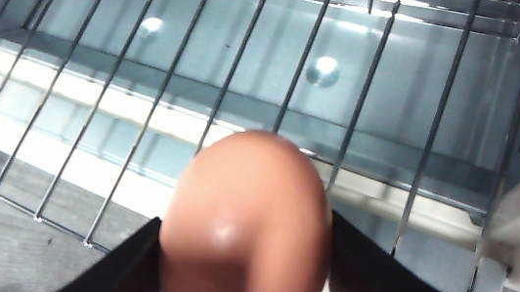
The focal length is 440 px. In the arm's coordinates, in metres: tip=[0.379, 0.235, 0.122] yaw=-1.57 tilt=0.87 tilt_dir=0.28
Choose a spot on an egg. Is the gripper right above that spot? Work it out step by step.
Egg: pixel (245, 241)
Going straight down, the gripper lands at: (246, 228)
Error right in the image ≈ 0.010 m
Error up in the image ≈ -0.009 m
Image right, in the arm's axes = (cos(yaw), sin(yaw)) = (cos(-1.57), sin(-1.57)) = (0.001, -1.000)
Image up, in the arm's axes = (-sin(yaw), cos(yaw)) = (1.000, 0.001)
Move = error right × image right + error up × image up = 0.010 × (0.001, -1.000) + (-0.009) × (1.000, 0.001) = (-0.009, -0.010) m
Goal = tip + move = (0.379, 0.235) + (-0.009, -0.010) = (0.370, 0.225) m
Distance to move = √((-0.009)² + (-0.010)²) = 0.013 m
Lined up (within 0.02 m)? 0.013 < 0.02, so yes
